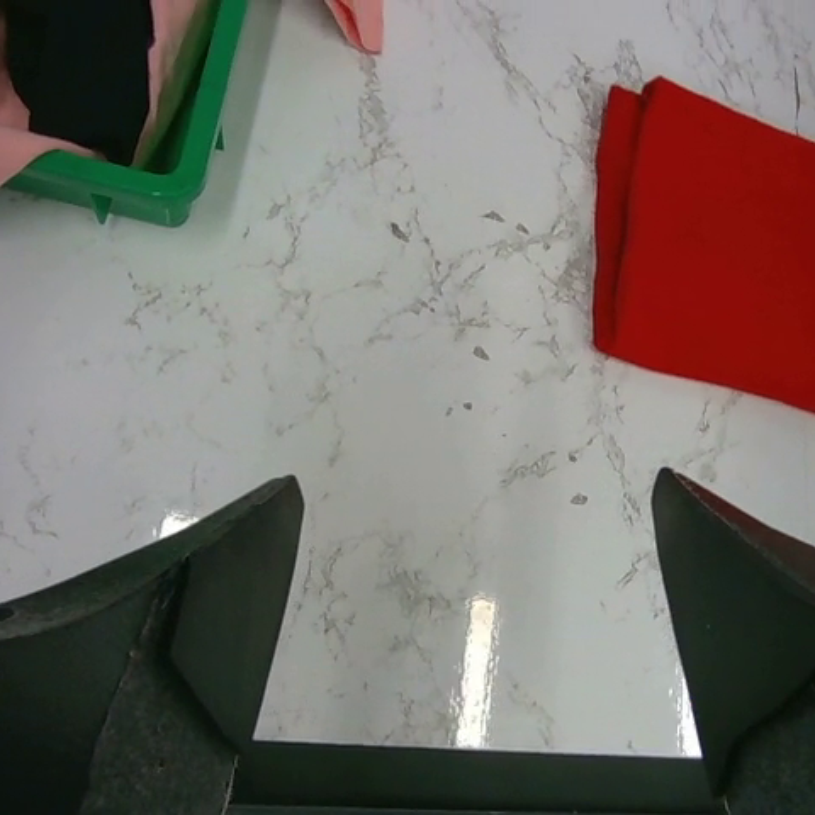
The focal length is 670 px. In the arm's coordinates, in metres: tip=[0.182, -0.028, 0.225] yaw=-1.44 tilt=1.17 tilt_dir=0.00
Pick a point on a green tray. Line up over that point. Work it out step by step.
Green tray: at (184, 162)
Where the gripper would land: (353, 550)
Error right in the picture ≈ -0.094 m
Error up in the picture ≈ 0.170 m
Picture right, in the arm's axes = (cos(yaw), sin(yaw)) = (cos(-1.44), sin(-1.44)) = (0.130, -0.991)
Picture up, in the arm's axes = (-sin(yaw), cos(yaw)) = (0.991, 0.130)
Move = error right × picture right + error up × picture up = -0.094 × (0.130, -0.991) + 0.170 × (0.991, 0.130) = (0.156, 0.115) m
Goal = tip + move = (0.182, -0.028) + (0.156, 0.115) = (0.338, 0.087) m
Distance to move = √(0.156² + 0.115²) = 0.194 m
Lined up before moving (within 0.02 m)? 0.194 ≥ 0.02, so no
